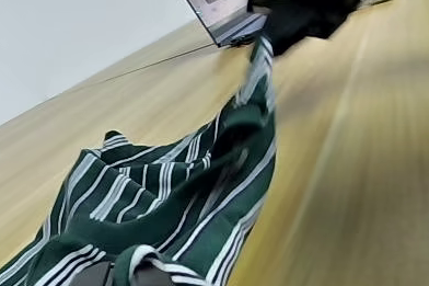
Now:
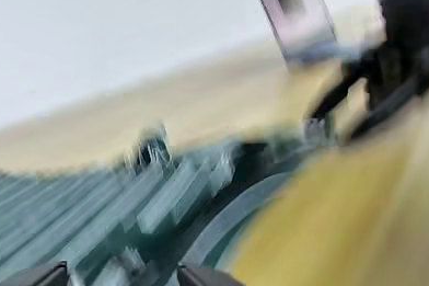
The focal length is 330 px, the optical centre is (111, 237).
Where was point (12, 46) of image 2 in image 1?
out of view
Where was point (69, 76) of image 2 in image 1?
[8, 91]
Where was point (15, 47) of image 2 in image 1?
out of view
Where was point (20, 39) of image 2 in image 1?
out of view
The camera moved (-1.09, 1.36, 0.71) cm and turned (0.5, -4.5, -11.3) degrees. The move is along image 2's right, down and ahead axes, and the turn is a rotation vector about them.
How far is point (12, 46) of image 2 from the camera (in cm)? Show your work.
Same point in image 1: out of view, so can't triangulate
Depth ≈ 74.0 cm
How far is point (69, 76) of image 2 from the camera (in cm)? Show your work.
Same point in image 1: (8, 91)
Lens distortion: small
Corrected for the turn = (8, 91) rotated by (-0.5, 4.5, 11.3) degrees = (65, 82)
Parallax in y = 82 − 76 = 6 px, too small to triangulate
Depth ≈ 81.6 cm
